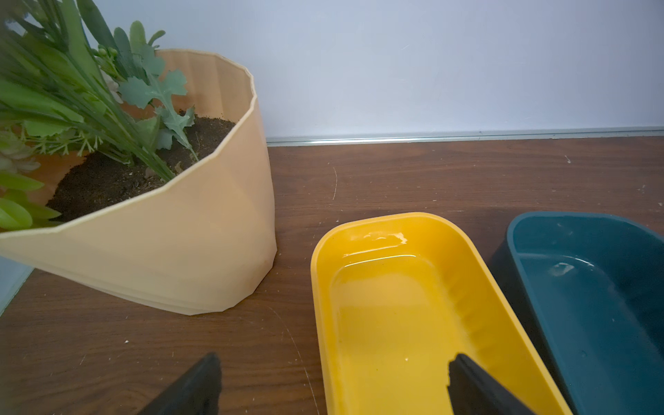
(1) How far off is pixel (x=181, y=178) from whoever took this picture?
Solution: 11.9 cm
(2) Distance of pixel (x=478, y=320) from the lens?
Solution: 22.6 cm
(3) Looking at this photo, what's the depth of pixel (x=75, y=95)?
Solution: 11.6 cm
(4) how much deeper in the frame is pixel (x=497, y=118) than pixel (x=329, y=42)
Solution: 9.9 cm
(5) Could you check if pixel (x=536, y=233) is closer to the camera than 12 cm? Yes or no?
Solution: No
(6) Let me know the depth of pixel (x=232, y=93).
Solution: 22.2 cm
